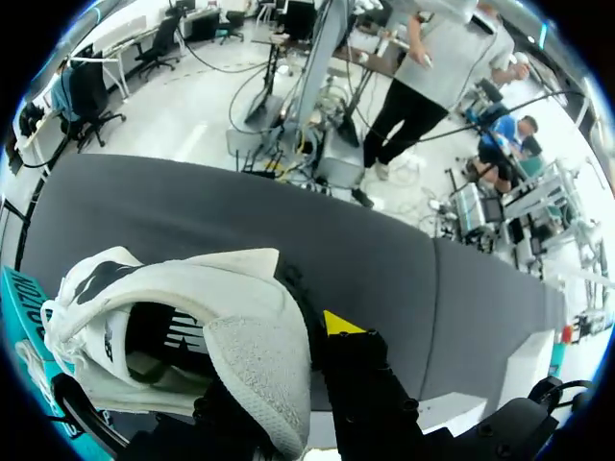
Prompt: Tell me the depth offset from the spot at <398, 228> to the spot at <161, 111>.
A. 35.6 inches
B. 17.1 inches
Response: A. 35.6 inches

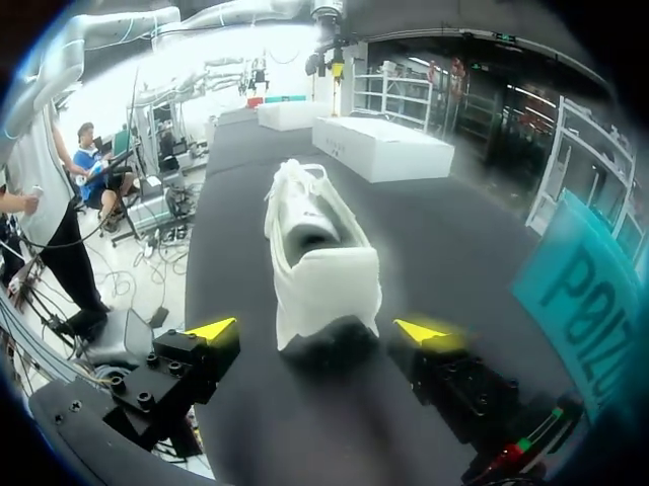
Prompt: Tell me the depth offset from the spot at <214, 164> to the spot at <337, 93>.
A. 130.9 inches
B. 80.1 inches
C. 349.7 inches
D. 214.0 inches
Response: A. 130.9 inches

